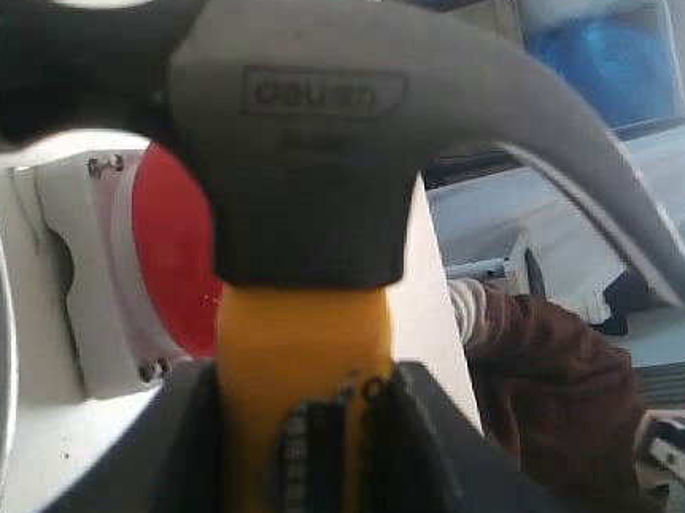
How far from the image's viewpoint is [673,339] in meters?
3.236

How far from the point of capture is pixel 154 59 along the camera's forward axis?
0.087 m

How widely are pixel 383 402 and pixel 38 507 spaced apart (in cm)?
17.4

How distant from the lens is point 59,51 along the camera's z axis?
0.086 m

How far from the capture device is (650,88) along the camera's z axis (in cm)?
313.3

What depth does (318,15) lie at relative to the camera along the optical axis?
0.091 metres

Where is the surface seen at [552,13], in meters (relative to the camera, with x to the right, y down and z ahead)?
(0.865, -1.007, 3.249)

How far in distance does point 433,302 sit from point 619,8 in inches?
108.86

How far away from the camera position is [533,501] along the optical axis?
0.270 feet

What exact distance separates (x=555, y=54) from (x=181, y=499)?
340.9 centimetres

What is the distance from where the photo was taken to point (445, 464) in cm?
8.8

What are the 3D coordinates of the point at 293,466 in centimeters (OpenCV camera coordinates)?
(-0.6, 2.7, 10.2)

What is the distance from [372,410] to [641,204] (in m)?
0.047

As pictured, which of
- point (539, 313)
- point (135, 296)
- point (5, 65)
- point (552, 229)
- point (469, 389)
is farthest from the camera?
point (552, 229)

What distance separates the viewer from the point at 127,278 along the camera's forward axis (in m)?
0.252

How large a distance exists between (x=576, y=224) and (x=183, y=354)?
6.049 feet

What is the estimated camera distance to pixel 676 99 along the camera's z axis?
3104 millimetres

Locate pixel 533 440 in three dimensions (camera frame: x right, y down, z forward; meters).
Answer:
(0.292, 0.282, 1.249)

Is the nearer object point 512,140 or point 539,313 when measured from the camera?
point 512,140

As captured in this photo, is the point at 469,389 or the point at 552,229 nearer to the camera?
the point at 469,389

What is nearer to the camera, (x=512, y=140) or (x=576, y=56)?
(x=512, y=140)

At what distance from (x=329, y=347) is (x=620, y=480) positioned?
1212 mm

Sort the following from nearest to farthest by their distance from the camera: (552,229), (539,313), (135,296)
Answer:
(135,296) → (539,313) → (552,229)
